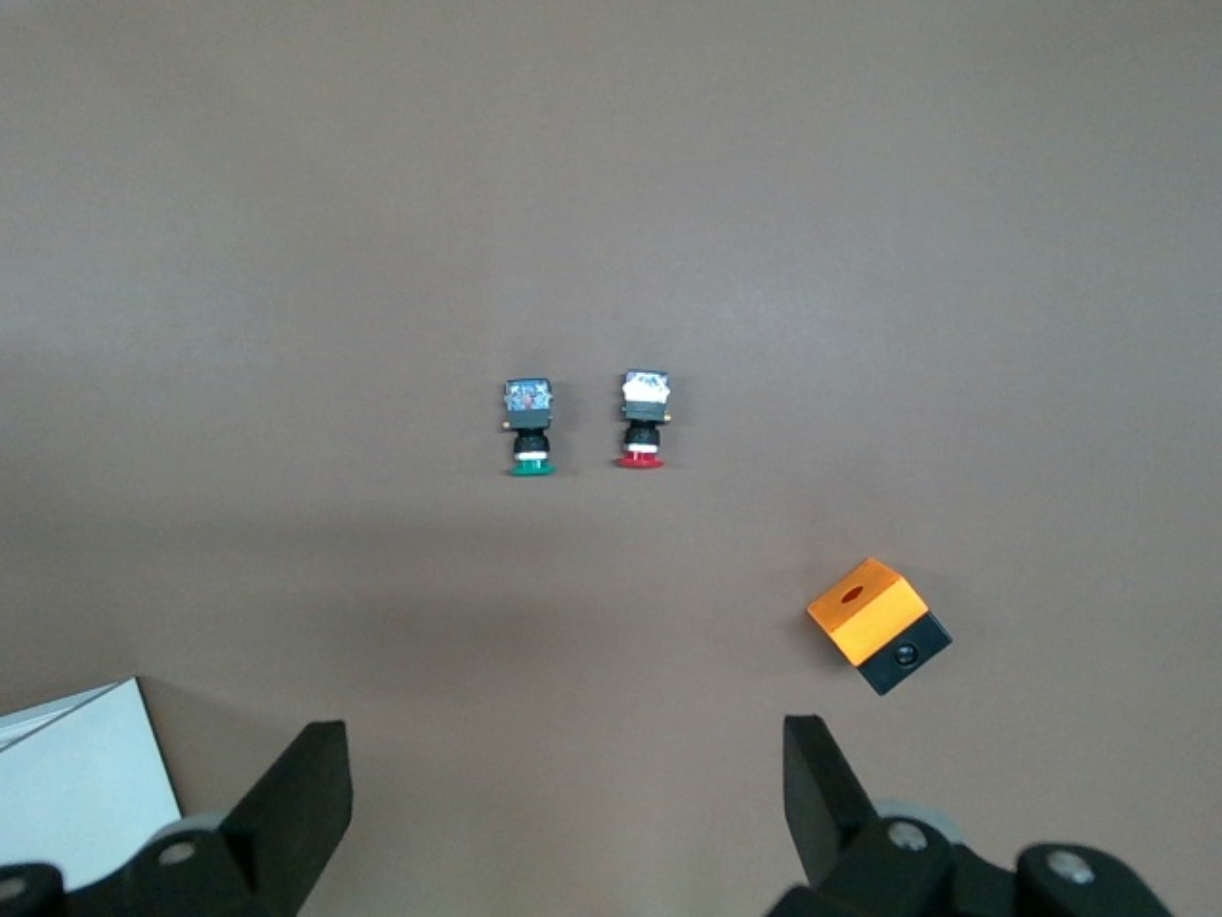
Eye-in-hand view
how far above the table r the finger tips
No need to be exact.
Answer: 467 mm
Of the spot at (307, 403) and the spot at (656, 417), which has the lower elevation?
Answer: the spot at (307, 403)
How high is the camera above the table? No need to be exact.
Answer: 624 mm
